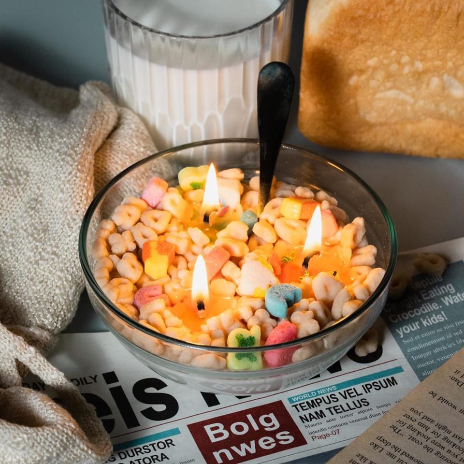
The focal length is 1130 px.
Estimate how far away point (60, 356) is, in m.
0.553
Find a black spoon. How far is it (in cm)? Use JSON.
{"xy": [272, 119], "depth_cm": 55.5}
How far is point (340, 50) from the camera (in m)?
0.612
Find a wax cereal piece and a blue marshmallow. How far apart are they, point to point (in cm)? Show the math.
Wax cereal piece: at (281, 338), depth ≈ 49.7 cm
Blue marshmallow: at (282, 298), depth ≈ 51.0 cm
Offset in the image plane ≈ 1.6 cm
Depth offset = 51.0 - 49.7 = 1.3 cm
Straight-line distance = √(offset in the image plane² + depth offset²) = √(1.6² + 1.3²) = 2.1 cm
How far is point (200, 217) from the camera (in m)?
0.577
